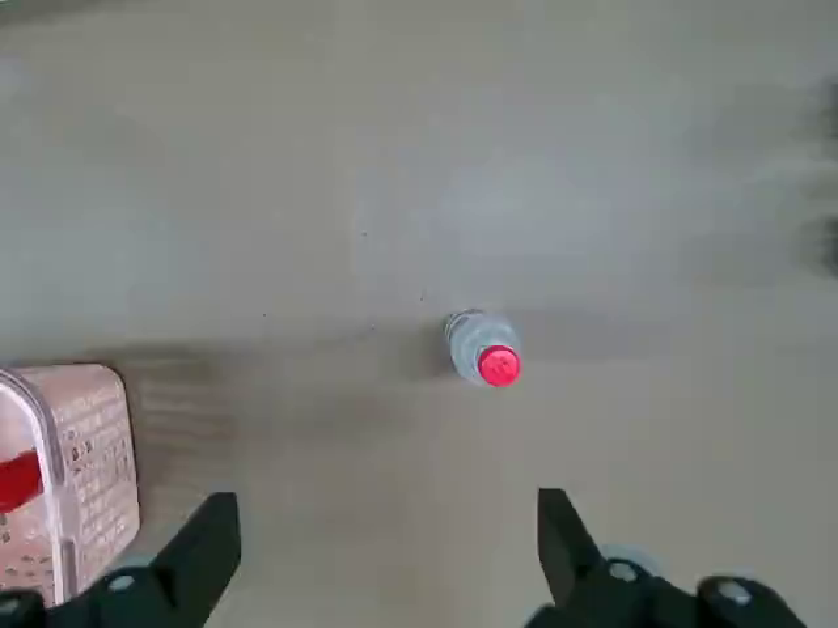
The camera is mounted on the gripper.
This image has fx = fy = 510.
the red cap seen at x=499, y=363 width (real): 0.031 metres.
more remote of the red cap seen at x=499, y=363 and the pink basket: The pink basket.
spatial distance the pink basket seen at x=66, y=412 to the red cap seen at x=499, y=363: 0.416 metres.
